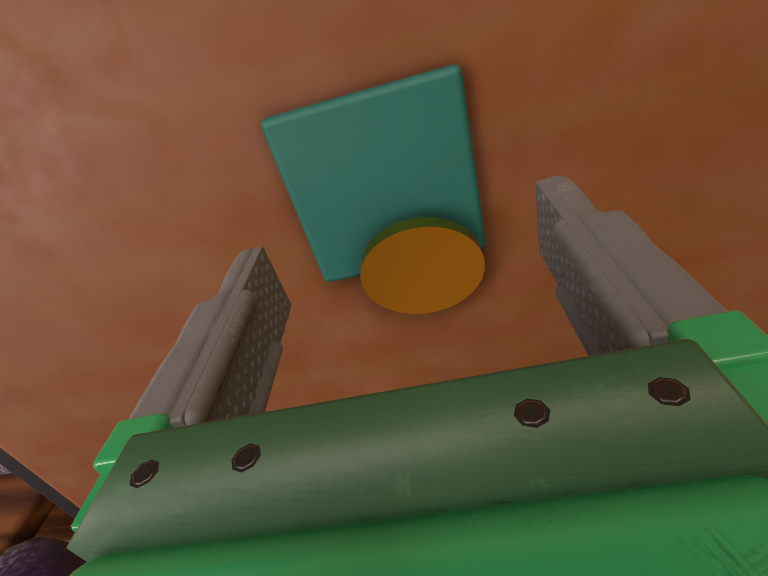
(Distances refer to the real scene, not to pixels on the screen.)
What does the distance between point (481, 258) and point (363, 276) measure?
2.67 inches

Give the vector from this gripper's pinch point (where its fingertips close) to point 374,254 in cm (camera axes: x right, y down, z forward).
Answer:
(-1.2, -0.4, 8.0)

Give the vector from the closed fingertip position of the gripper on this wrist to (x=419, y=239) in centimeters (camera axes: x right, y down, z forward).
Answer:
(1.3, -1.2, 7.4)

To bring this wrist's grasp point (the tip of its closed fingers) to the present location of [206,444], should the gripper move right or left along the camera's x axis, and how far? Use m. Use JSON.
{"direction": "left", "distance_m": 0.035}

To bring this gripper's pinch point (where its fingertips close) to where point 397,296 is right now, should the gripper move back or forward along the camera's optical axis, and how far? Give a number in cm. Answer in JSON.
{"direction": "forward", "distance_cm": 10.7}

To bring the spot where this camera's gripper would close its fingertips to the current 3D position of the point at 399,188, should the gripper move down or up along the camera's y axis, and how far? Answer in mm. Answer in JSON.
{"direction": "up", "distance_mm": 38}

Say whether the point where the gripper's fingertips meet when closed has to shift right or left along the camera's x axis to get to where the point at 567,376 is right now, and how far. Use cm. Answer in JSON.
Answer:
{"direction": "right", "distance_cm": 2.1}

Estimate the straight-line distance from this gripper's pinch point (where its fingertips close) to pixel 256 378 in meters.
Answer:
0.066

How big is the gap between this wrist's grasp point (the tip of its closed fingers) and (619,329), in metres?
0.083

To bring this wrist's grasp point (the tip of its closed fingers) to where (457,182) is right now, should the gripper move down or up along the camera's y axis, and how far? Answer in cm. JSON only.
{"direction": "up", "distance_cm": 4.1}

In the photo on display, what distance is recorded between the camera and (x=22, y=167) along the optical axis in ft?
0.749

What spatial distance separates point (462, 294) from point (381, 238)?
6.7 centimetres

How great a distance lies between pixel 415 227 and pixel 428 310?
69 mm

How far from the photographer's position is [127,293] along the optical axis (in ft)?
0.907

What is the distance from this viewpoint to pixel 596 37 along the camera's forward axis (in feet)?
0.626

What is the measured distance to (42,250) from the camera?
0.258 meters

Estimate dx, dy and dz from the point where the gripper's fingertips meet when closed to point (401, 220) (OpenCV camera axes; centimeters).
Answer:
(0.3, -2.3, 8.3)

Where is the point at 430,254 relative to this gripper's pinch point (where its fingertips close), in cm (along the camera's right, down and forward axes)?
(1.9, -0.4, 8.2)

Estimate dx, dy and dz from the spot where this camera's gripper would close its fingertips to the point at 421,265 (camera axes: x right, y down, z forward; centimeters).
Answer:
(1.5, 0.1, 8.8)

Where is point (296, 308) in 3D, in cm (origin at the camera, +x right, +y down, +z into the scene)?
(-5.8, 1.4, 28.2)
